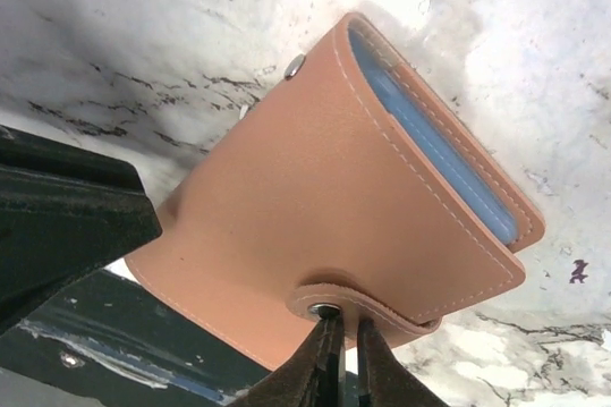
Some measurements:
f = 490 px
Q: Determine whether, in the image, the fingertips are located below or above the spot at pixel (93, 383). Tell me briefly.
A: The fingertips appear above the spot at pixel (93, 383) in the image.
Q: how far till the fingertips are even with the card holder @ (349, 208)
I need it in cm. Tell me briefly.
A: Approx. 0.8 centimeters.
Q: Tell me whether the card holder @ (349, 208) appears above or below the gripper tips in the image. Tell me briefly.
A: The card holder @ (349, 208) appears above the gripper tips in the image.
